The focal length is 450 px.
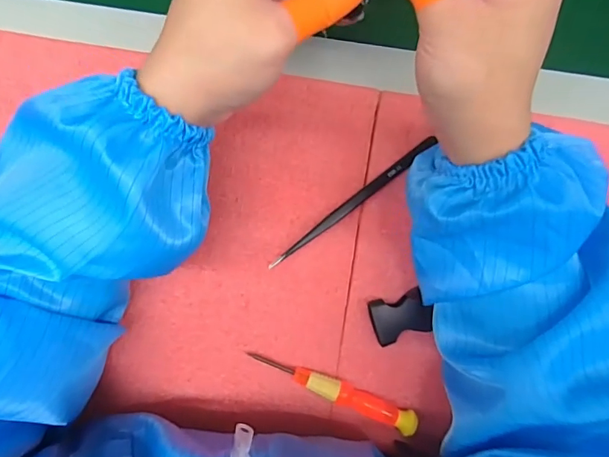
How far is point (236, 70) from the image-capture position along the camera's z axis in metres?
0.193

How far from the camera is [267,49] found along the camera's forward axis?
0.627 feet

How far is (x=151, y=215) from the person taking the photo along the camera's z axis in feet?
0.636

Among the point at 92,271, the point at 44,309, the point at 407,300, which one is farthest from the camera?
the point at 407,300

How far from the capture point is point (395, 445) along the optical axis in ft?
1.020

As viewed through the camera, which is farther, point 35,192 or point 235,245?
point 235,245

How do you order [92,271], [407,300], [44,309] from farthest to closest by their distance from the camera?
1. [407,300]
2. [44,309]
3. [92,271]

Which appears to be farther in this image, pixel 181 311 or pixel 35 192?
pixel 181 311

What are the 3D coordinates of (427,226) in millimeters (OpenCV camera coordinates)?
(65, -1, 244)

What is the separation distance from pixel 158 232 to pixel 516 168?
0.171 metres

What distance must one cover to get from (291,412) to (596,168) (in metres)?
0.233

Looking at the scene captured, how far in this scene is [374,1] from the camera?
23.1 cm

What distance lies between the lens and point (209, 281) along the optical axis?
298mm

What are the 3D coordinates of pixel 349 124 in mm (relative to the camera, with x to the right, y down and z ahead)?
(30, -69, 300)

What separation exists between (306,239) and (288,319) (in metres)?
0.056

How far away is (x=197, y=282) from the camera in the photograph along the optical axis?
296mm

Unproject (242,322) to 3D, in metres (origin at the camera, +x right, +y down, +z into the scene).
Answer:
(-0.042, 0.063, 0.301)

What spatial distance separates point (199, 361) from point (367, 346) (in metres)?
0.114

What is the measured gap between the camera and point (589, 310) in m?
0.223

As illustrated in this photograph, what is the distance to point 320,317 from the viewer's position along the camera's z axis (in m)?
0.306

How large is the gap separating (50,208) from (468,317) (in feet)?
0.744

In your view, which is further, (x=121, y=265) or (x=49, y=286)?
(x=49, y=286)

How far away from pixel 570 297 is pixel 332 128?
0.167 meters
